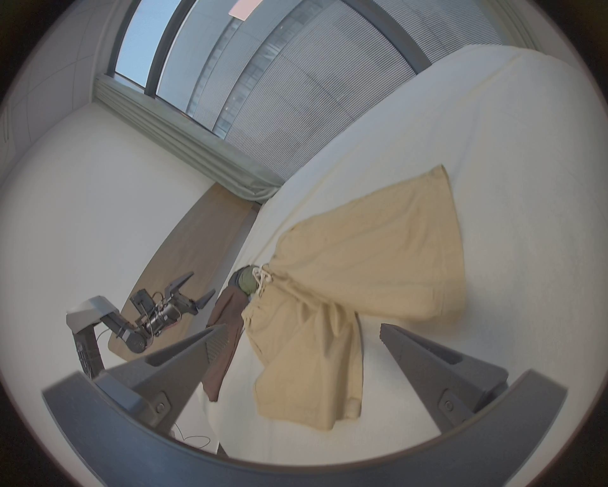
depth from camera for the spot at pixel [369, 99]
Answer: 79.8cm.
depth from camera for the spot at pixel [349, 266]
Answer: 24.9cm.
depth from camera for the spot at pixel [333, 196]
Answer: 45.1cm.
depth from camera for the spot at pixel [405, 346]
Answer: 6.4cm.
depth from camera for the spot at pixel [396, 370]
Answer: 12.7cm.
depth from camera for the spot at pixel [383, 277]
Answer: 20.1cm.
